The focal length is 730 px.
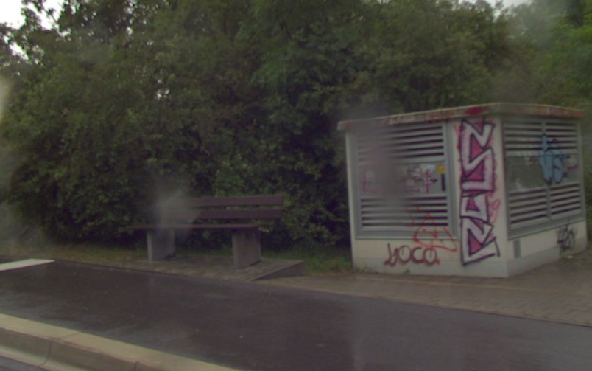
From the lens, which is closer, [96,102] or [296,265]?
[296,265]

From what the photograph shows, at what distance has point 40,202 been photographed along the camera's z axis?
11.0m

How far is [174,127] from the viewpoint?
10800mm

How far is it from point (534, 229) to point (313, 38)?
4.75 metres

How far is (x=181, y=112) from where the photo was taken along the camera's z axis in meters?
10.6

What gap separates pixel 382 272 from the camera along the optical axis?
9109 mm

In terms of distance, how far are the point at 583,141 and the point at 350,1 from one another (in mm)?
4129

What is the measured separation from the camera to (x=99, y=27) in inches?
584

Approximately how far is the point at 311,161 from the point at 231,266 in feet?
9.76

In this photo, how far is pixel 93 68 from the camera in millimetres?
10577

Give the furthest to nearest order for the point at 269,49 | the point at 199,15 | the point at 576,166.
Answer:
the point at 199,15 → the point at 269,49 → the point at 576,166

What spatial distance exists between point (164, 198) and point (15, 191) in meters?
2.86

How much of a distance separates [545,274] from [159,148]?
5504 millimetres

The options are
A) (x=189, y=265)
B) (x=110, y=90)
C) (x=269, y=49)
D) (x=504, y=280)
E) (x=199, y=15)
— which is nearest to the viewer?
(x=504, y=280)

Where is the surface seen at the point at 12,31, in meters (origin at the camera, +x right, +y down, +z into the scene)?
(-5.24, -2.76, 13.15)

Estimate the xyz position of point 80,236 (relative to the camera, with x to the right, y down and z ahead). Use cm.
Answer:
(-337, 77, 1127)

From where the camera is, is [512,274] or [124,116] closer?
[512,274]

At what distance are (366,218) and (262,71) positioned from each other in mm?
2695

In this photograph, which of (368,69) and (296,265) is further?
(368,69)

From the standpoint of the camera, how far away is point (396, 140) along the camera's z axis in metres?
9.02

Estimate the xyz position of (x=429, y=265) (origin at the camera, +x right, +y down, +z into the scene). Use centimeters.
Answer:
(154, 90, 874)

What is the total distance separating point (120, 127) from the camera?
9.77 meters

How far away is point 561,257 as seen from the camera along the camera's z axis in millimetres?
9079
